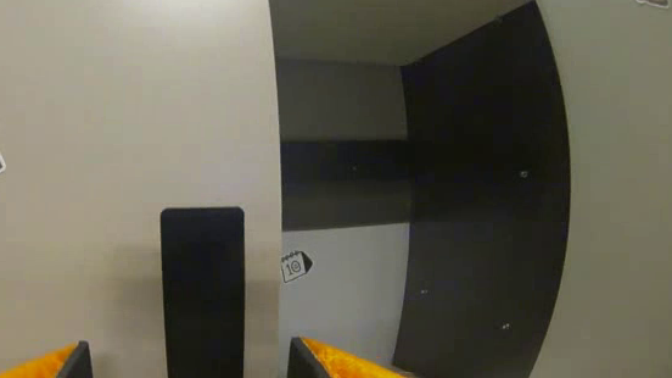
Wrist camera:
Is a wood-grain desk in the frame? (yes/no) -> no
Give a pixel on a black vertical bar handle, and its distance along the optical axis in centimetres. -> [202, 333], 15.4cm
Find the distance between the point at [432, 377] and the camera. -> 41.4cm
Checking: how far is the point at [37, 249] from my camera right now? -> 13.6cm
